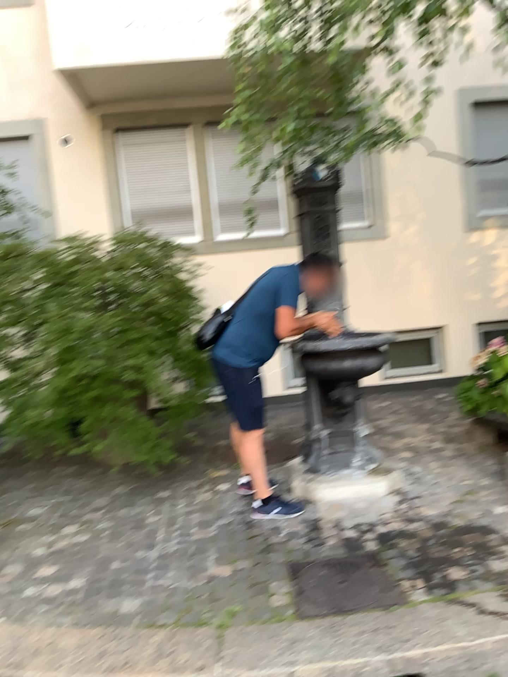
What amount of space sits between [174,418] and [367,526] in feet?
5.64

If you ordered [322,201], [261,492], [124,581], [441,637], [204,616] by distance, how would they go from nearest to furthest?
[441,637] → [204,616] → [124,581] → [261,492] → [322,201]

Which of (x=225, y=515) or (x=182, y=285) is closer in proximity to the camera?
(x=225, y=515)

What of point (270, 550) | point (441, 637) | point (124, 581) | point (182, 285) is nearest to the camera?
point (441, 637)

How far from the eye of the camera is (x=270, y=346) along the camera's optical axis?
3303mm

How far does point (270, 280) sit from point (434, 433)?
2213 millimetres

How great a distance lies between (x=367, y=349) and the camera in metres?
3.20

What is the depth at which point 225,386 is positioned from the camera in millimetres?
3326

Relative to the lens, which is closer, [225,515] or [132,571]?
[132,571]

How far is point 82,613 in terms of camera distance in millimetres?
2568

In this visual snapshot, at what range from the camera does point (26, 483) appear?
4344 mm

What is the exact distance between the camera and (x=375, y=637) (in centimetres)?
223

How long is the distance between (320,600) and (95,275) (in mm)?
2598

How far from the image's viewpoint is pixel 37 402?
4.01 meters

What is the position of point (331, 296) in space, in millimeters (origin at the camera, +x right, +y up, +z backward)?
(482, 257, -3598)

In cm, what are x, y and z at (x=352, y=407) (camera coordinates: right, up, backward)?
(62, -45, -360)

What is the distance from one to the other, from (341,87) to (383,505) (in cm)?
237

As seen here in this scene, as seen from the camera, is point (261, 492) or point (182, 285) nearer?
point (261, 492)

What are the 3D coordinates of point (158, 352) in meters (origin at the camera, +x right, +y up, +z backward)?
(-0.71, -0.11, -4.16)

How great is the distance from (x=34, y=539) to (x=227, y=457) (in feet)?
5.25

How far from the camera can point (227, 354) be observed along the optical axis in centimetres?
324

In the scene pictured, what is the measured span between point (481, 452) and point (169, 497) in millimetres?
2246

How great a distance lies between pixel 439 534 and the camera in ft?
9.78
